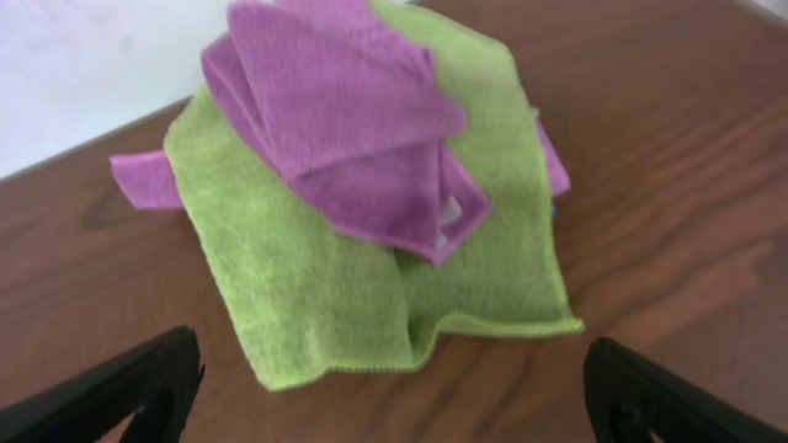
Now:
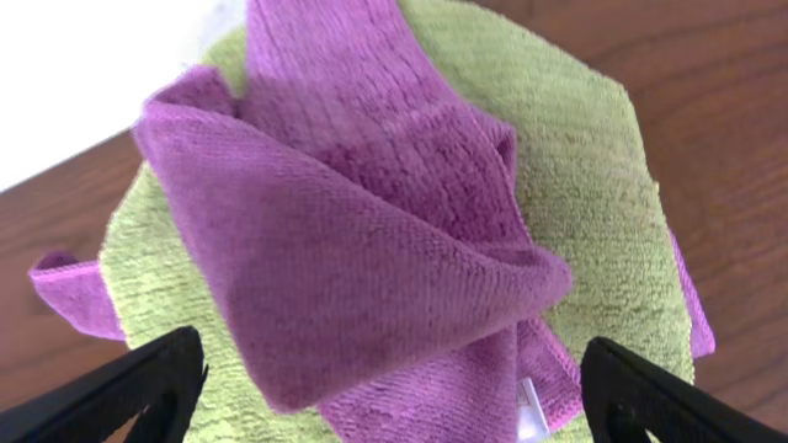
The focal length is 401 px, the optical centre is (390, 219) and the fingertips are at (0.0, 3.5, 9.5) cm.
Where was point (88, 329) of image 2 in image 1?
[146, 200]
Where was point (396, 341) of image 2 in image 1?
[362, 125]
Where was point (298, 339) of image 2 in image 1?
[307, 120]
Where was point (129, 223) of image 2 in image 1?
[186, 122]
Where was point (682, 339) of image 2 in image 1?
[540, 161]
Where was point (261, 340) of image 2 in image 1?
[286, 119]
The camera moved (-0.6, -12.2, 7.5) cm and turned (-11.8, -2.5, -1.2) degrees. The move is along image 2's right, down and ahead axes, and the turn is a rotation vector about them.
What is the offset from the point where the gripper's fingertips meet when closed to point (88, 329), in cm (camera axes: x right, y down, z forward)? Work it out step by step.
Same point in image 1: (146, 200)
Lens distortion: small
Corrected for the turn = (146, 200) rotated by (11.8, 2.5, 1.2) degrees = (163, 112)
Disparity in y = 112 - 329 = -217 px
Pixels from centre = 112 - 219 = -107 px
Depth = (focal length × move down - pixels from centre × move ahead) / disparity = (401 × (-12.2) - (-107) × 7.5) / (-217) = (-4892.2 - (-802.5)) / (-217) = -4089.7 / (-217) = 18.8 cm
Right of the camera ≈ -14.4 cm
Down from the camera ≈ 5.2 cm
From the fingertips = (right, down, depth) - fingertips = (-14.4, 5.2, 18.8) - (0.0, 3.5, 9.5) = (-14.4, 1.7, 9.3) cm
Would the fingertips close on that exact spot? no
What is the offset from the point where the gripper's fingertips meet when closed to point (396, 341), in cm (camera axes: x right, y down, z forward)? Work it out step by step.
Same point in image 1: (362, 125)
Lens distortion: small
Corrected for the turn = (362, 125) rotated by (11.8, 2.5, 1.2) degrees = (381, 32)
Disparity in y = 32 - 341 = -309 px
Pixels from centre = 32 - 219 = -187 px
Depth = (focal length × move down - pixels from centre × move ahead) / disparity = (401 × (-12.2) - (-187) × 7.5) / (-309) = (-4892.2 - (-1402.5)) / (-309) = -3489.7 / (-309) = 11.3 cm
Right of the camera = (x - centre x) × depth / focal length = (396 - 390) × 11.3 / 401 = 0.2 cm
Down from the camera = (y - centre y) × depth / focal length = (341 - 219) × 11.3 / 401 = 3.4 cm
From the fingertips = (right, down, depth) - fingertips = (0.2, 3.4, 11.3) - (0.0, 3.5, 9.5) = (0.2, -0.1, 1.8) cm
Would the fingertips close on that exact spot? no
